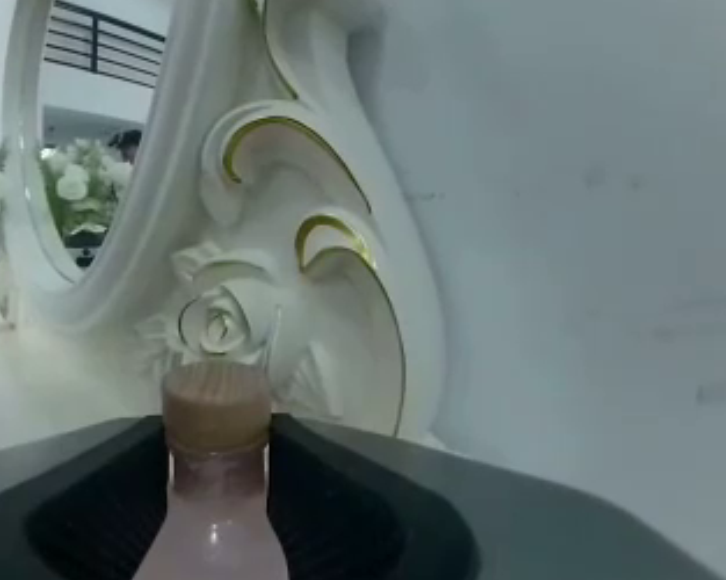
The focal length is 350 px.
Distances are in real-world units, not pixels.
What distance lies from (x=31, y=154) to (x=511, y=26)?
57.7cm

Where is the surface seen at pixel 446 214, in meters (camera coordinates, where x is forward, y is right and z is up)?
(0.163, 0.038, 0.033)

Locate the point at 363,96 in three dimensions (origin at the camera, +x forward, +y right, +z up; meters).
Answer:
(0.165, 0.005, 0.095)

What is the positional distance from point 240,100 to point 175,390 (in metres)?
0.14

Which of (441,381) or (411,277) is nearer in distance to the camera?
(411,277)

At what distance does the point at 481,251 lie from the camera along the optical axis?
0.527 feet

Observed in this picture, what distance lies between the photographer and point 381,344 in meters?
0.14

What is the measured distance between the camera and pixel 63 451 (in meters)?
0.06

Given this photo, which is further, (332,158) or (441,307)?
(441,307)

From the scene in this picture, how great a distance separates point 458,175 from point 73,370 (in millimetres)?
362

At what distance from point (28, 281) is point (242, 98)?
36.6 cm

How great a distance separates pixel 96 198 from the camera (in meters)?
0.38

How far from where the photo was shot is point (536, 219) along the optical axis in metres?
0.15

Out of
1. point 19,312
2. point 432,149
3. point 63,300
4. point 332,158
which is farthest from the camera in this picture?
point 19,312

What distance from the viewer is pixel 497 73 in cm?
14.3

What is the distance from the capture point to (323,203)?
0.472 ft

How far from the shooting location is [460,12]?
14.1 cm

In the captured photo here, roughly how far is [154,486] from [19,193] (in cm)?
48.4

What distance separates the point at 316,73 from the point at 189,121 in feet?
0.23

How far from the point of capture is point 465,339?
0.17 m

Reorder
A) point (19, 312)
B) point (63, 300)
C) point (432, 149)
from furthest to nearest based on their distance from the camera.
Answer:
point (19, 312)
point (63, 300)
point (432, 149)

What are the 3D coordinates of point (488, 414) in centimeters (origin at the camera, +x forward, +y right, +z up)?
(16.8, 5.9, -5.6)
